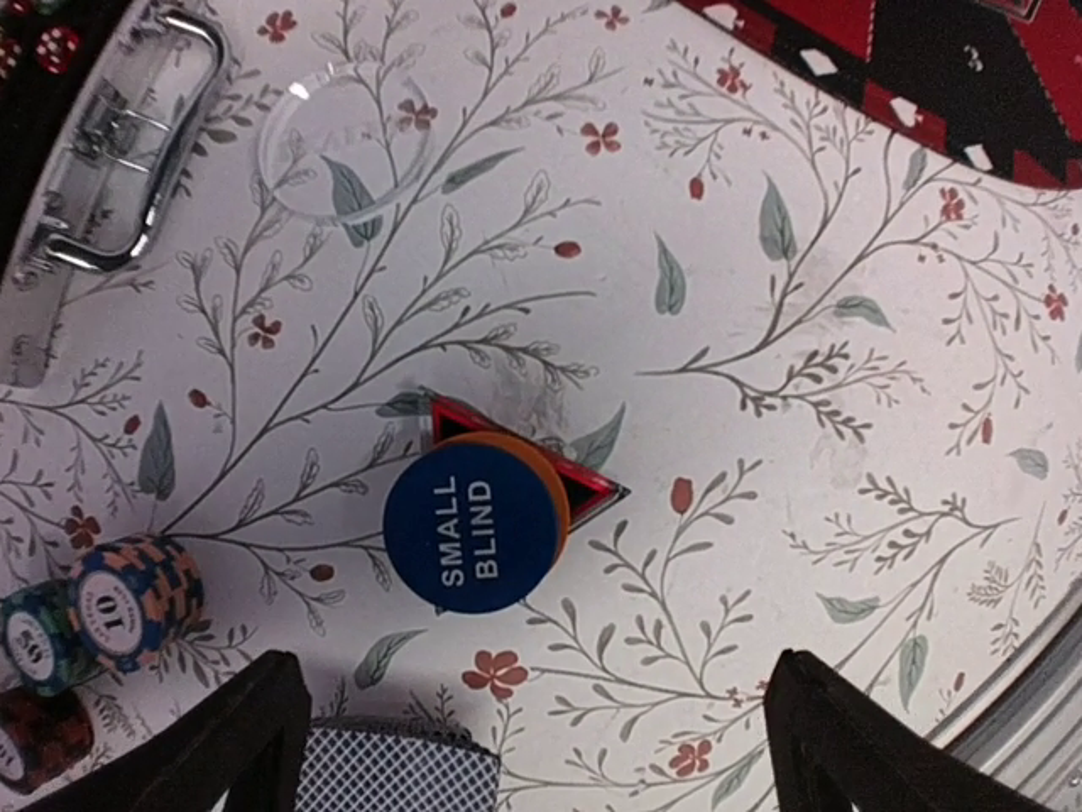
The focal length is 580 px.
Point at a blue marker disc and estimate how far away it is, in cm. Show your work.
Position in the image: (470, 523)
Edge pixels: (384, 529), (558, 529)
Span in pixels = 558 − 384 = 174 px
True span ≈ 4.8 cm
Depth = focal length × true span / span in pixels = 580 × 4.8 / 174 = 16.0 cm
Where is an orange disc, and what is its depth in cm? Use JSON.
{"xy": [516, 447], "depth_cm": 15.9}
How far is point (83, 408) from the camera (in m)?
0.170
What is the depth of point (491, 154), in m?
0.177
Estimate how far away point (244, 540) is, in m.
0.170
